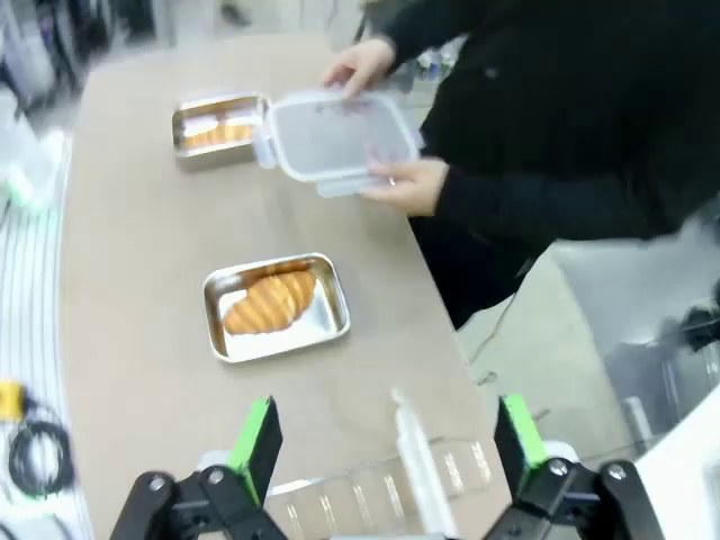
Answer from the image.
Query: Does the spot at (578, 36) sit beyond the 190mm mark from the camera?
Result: Yes.
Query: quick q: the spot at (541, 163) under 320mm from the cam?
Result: No.
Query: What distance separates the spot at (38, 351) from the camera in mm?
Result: 600mm from the camera.
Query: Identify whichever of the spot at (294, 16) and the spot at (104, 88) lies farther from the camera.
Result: I think the spot at (294, 16).
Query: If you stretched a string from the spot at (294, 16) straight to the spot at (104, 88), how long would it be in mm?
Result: 2100mm
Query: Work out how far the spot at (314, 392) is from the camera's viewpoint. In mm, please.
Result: 535mm, roughly.
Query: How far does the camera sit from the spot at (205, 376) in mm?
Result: Roughly 519mm.
